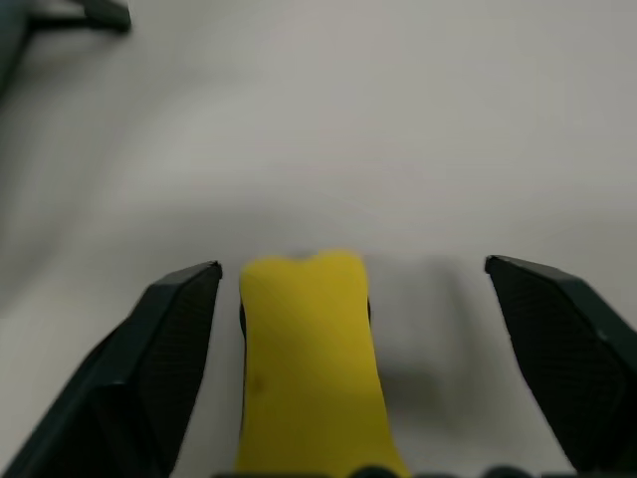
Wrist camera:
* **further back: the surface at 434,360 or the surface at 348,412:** the surface at 434,360
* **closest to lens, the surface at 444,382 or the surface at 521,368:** the surface at 521,368
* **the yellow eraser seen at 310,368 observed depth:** 9.3 cm
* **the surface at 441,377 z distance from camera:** 11.0 cm
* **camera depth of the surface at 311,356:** 9.4 cm
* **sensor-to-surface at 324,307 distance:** 10.2 cm
